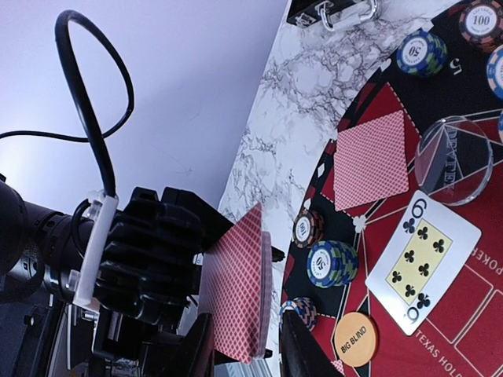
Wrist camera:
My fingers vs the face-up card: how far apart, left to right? right 12.4 cm
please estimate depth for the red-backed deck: ~11.7 cm
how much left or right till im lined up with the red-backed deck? left 0.5 cm
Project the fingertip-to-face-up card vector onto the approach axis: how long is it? ~5.7 cm
